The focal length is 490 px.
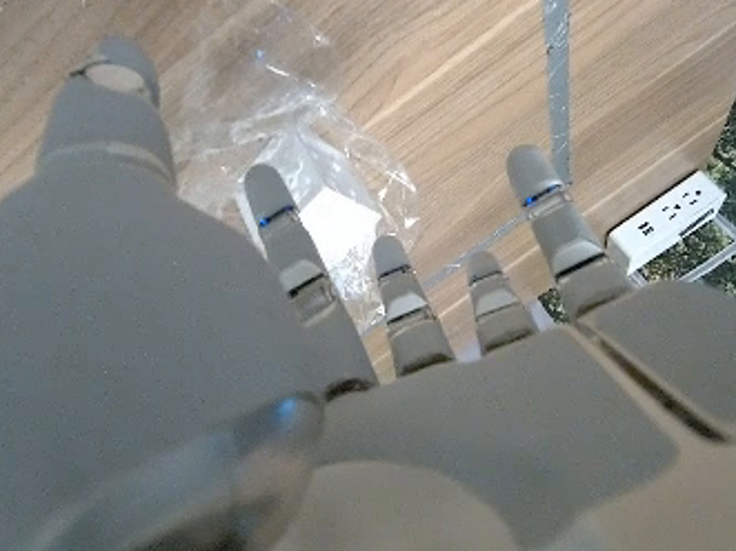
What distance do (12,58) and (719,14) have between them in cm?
48.7

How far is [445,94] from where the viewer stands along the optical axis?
31.5cm

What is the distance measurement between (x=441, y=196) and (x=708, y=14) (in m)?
0.25

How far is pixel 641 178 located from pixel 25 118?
1.977 feet

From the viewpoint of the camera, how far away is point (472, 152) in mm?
378

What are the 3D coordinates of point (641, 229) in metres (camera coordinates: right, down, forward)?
(0.356, -0.056, 0.649)

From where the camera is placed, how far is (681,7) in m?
0.36

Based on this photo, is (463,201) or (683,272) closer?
(463,201)

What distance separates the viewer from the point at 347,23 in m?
0.24

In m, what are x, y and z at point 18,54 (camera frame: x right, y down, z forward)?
(-0.136, -0.079, 0.186)

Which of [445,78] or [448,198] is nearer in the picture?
[445,78]

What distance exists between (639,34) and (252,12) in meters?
0.30

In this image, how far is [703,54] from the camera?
434mm

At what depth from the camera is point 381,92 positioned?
287 millimetres

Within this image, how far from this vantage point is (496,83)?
0.33 m

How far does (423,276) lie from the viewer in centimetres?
50.5

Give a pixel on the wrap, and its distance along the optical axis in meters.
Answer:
[290, 94], 0.252 meters

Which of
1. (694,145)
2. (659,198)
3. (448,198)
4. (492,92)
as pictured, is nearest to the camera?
(492,92)
